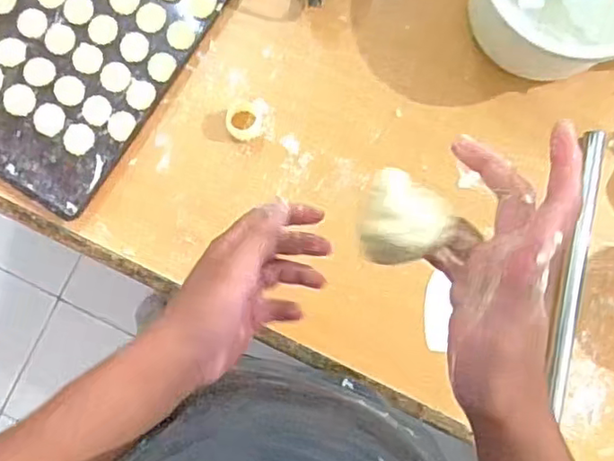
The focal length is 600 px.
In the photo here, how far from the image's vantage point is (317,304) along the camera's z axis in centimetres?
74.7

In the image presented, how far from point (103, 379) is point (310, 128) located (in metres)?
0.437

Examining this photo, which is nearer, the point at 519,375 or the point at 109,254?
the point at 519,375

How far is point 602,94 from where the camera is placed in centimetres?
72.7

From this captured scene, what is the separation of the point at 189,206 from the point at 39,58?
9.64 inches

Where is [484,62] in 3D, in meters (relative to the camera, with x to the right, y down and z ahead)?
(0.209, -0.194, 0.737)

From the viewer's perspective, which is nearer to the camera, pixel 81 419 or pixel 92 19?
pixel 81 419

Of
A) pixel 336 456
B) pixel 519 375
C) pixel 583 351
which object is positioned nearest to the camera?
pixel 519 375

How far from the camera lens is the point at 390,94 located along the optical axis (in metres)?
0.736

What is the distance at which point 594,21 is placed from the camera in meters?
0.713

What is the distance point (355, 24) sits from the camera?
751mm

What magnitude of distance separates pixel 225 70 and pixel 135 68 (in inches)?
4.12

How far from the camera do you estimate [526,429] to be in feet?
1.019

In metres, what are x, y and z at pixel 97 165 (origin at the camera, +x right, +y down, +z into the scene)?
(-0.243, -0.072, 0.702)

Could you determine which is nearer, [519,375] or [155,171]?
[519,375]

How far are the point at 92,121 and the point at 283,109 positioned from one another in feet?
0.726

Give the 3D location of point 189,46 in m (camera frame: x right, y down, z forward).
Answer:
(-0.138, -0.213, 0.731)

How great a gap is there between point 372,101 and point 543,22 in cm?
21.4

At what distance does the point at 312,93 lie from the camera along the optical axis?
734 mm

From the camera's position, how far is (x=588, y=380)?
2.230ft

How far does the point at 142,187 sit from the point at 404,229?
0.434 meters

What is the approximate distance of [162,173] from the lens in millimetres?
710

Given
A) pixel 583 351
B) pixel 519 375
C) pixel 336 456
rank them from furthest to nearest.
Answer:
pixel 583 351, pixel 336 456, pixel 519 375
